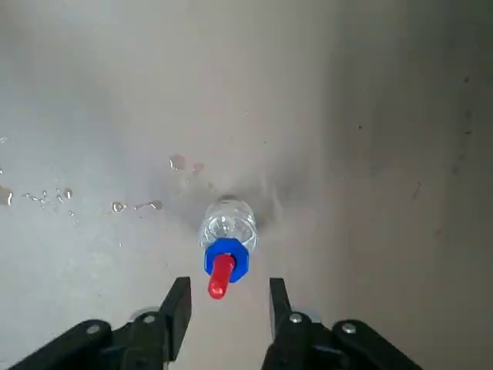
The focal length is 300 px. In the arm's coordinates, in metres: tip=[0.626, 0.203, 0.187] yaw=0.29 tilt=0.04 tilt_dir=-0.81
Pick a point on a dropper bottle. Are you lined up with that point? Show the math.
Dropper bottle: at (229, 231)
Spot straight below the gripper: (235, 240)
Offset right in the picture ≈ -0.005 m
Offset up in the picture ≈ 0.001 m
Picture right, in the arm's axes = (cos(yaw), sin(yaw)) = (cos(0.29), sin(0.29)) = (0.958, 0.286)
Picture up, in the arm's axes = (-sin(yaw), cos(yaw)) = (-0.286, 0.958)
Move = offset right · picture right + offset up · picture up = -0.005 · (0.958, 0.286) + 0.001 · (-0.286, 0.958) = (-0.005, 0.000) m
Goal = tip + move = (0.626, 0.203) + (-0.005, 0.000) = (0.621, 0.203) m
Length of the move = √((-0.005)² + 0.000²) = 0.005 m
Lined up (within 0.02 m)? 0.005 < 0.02, so yes
